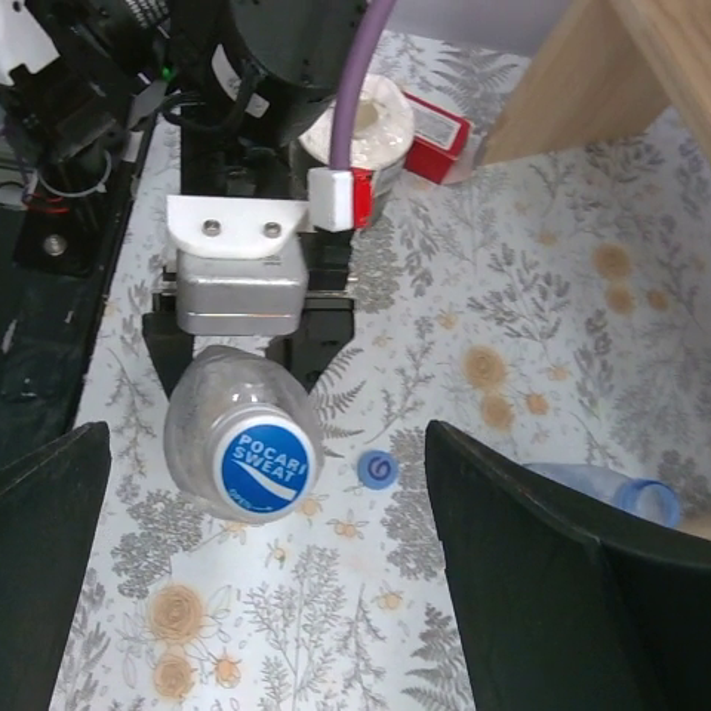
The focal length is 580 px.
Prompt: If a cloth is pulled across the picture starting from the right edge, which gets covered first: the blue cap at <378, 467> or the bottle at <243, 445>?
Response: the blue cap

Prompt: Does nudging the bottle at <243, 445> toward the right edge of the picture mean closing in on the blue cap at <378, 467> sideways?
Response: yes

